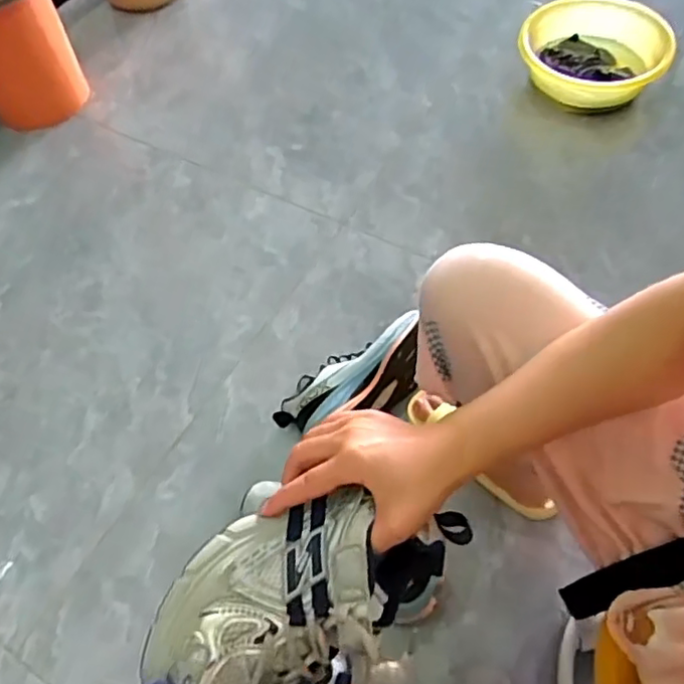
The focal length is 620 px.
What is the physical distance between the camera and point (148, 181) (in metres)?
1.215

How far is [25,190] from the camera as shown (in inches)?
47.78

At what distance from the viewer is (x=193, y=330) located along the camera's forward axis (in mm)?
1028

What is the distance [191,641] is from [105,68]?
1.461 metres

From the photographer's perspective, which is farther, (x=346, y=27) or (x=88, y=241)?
(x=346, y=27)

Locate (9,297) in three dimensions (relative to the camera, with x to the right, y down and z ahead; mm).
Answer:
(-551, -75, 1063)

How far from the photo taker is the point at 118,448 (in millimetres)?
931

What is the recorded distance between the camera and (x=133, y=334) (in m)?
1.023

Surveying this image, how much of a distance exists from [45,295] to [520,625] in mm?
900

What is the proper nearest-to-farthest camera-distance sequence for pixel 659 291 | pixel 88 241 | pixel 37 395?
pixel 659 291 < pixel 37 395 < pixel 88 241

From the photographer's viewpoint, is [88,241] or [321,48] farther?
[321,48]

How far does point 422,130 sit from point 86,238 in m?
0.658

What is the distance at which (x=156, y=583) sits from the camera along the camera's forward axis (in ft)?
2.691

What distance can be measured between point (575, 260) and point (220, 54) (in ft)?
3.050

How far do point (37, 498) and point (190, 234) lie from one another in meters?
0.500

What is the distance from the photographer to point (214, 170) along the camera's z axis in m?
1.210

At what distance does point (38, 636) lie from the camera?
2.745 feet

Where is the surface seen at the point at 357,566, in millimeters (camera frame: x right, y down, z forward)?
(10, 142, 398)

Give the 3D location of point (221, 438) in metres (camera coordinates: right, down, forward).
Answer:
(-0.175, 0.140, 0.928)

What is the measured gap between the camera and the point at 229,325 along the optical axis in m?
1.027

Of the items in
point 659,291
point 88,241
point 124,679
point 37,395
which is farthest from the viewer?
point 88,241

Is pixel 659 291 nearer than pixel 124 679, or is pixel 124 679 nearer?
pixel 659 291

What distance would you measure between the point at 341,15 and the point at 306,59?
5.90 inches
